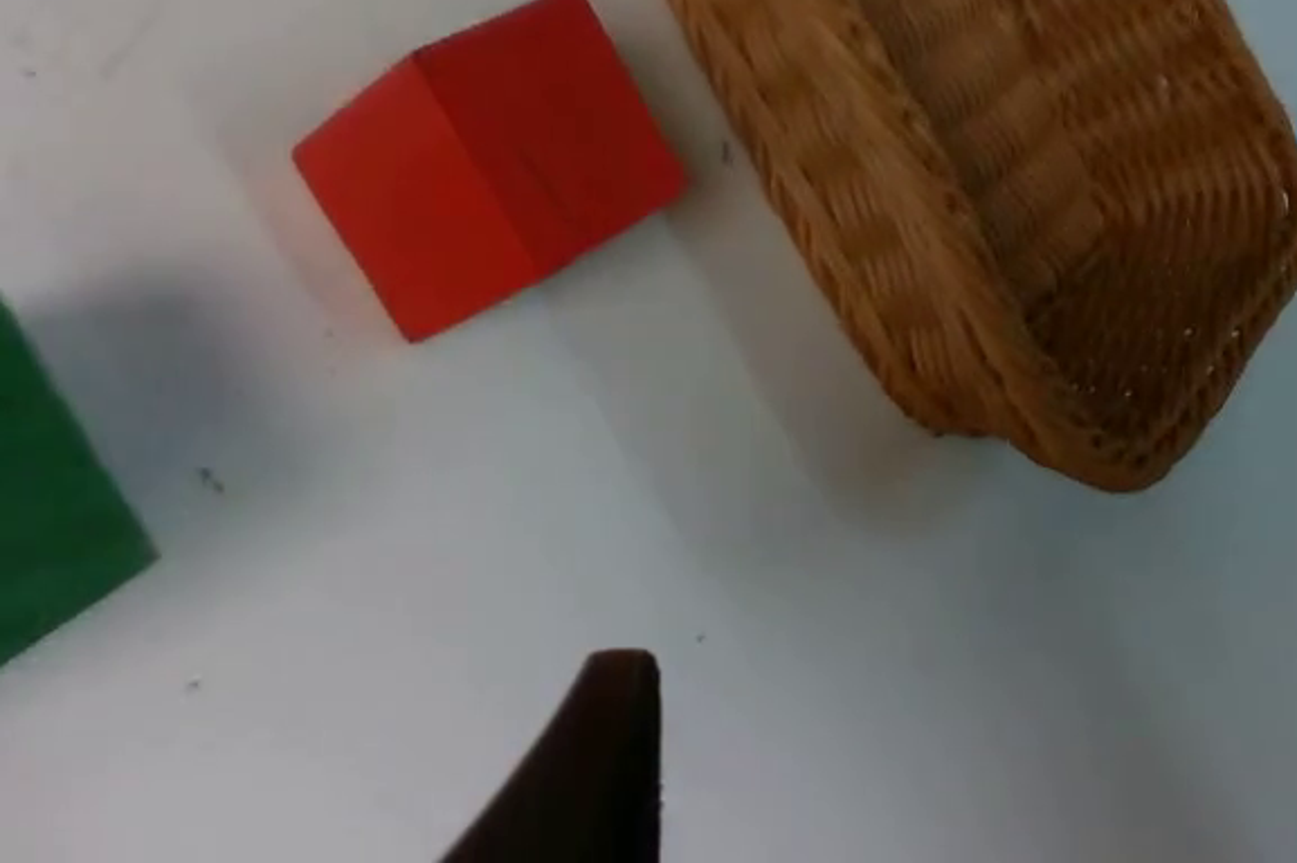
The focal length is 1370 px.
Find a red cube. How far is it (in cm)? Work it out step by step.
Location: (502, 153)
Edge pixels: (347, 245), (628, 76)
Span in the image = √((628 - 347)² + (245 - 76)²) = 328 px
Actual span ≈ 6.9 cm
Distance from the camera = focal length · actual span / span in the image = 1370 · 6.9 / 328 = 28.8 cm
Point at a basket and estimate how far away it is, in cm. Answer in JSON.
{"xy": [951, 10], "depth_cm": 46.4}
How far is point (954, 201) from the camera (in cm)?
33.0
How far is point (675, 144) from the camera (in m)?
0.369
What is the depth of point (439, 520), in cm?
29.1
